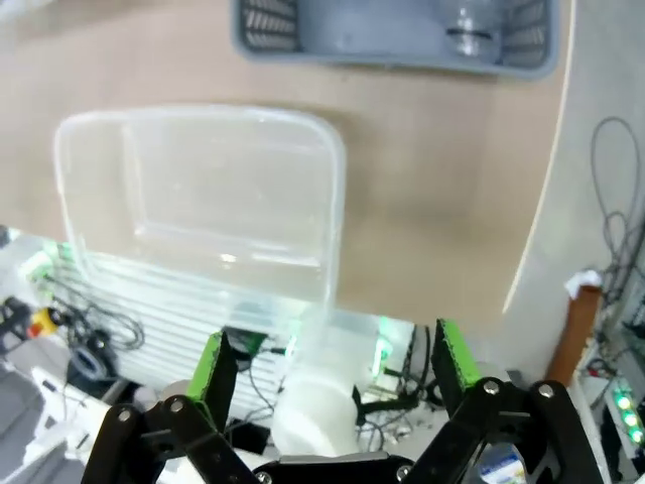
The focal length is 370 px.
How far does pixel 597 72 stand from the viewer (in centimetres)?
87.1

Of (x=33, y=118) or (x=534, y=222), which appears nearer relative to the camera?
(x=534, y=222)

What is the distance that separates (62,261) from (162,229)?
1.690 ft

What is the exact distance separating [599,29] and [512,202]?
107.0 cm

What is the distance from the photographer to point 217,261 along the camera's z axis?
0.457 meters

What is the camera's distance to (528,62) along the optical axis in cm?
22.5

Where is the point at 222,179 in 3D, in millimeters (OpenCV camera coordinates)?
(-116, -81, 408)

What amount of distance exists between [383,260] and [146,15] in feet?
1.341

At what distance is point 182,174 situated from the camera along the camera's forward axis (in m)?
0.416

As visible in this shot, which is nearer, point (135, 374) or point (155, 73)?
point (155, 73)

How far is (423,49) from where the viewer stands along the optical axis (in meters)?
0.304

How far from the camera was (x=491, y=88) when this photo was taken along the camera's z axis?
30.6cm

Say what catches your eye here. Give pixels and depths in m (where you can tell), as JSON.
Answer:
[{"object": "clear bottle", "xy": [466, 25]}, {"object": "dark lattice basket", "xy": [393, 45], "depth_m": 0.309}, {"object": "empty clear tub", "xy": [201, 201]}]

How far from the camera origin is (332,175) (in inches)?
14.91

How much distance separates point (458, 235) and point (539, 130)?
0.144 m

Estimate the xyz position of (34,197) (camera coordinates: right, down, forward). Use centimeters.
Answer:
(-50.7, -9.3, 49.8)

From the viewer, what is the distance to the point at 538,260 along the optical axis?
1.231m
